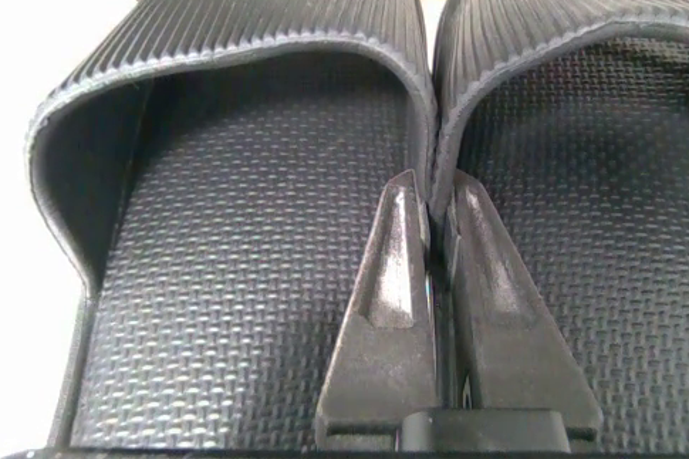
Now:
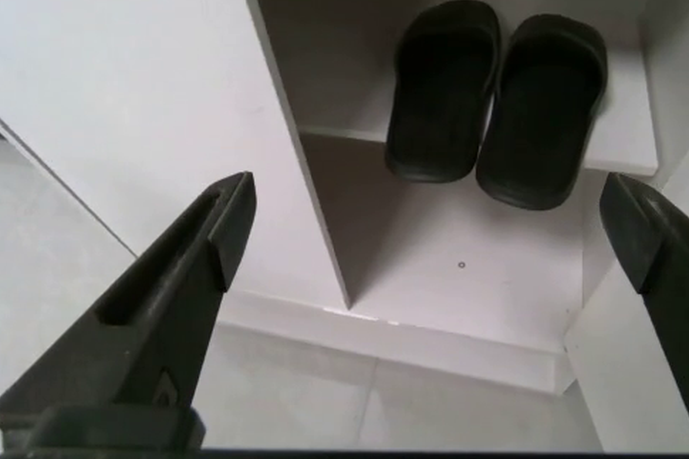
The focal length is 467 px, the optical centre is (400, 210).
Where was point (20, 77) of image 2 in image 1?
out of view
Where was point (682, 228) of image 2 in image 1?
on the gripper
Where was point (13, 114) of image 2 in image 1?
out of view
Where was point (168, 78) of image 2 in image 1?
out of view
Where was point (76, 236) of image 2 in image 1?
out of view
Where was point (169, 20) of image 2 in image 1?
out of view
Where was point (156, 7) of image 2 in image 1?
out of view
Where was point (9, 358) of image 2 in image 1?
out of view
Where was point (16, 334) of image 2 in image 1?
out of view
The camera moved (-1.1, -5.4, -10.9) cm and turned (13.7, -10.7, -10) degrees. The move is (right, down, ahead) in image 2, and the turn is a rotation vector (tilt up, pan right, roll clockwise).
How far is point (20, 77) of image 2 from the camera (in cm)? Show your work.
Match in image 1: out of view, so can't triangulate
Depth by eye: about 32.6 cm
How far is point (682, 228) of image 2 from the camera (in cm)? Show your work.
Match in image 1: it moves with the camera, so can't triangulate
Depth by eye: about 10.0 cm
